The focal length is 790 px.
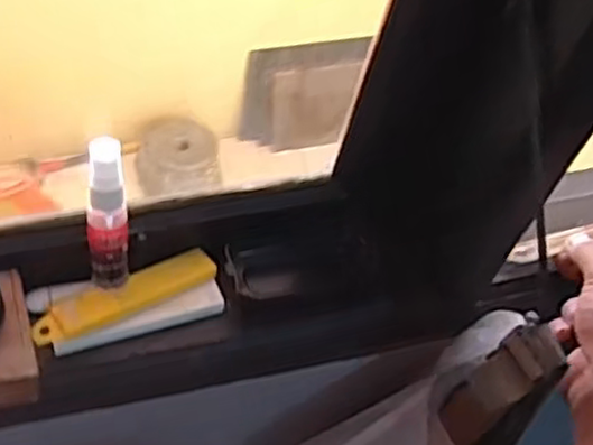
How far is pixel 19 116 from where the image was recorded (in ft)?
6.637

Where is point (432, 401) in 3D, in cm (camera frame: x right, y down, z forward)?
(8.4, 11.5, 53.7)

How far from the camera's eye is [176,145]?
220.6 cm

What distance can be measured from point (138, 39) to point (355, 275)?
1.679 metres

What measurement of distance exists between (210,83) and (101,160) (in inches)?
69.55

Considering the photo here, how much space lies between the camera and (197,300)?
0.517 meters

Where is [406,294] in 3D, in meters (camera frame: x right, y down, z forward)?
(0.072, 0.049, 0.566)

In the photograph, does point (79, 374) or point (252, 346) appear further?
point (252, 346)

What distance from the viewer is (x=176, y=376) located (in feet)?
1.674

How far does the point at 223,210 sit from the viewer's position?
525 millimetres

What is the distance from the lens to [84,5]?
2.001 meters

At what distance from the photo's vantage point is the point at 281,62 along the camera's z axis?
214.4 centimetres

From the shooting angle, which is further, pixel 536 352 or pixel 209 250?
pixel 209 250

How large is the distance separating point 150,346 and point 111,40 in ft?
5.604

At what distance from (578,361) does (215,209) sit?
240 millimetres

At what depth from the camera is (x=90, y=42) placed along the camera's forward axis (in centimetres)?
205.1

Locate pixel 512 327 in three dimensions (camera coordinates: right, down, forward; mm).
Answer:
(119, 59, 477)

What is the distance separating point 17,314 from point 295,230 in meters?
0.194

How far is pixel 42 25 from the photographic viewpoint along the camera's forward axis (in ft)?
6.504

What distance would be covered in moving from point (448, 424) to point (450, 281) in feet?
0.307
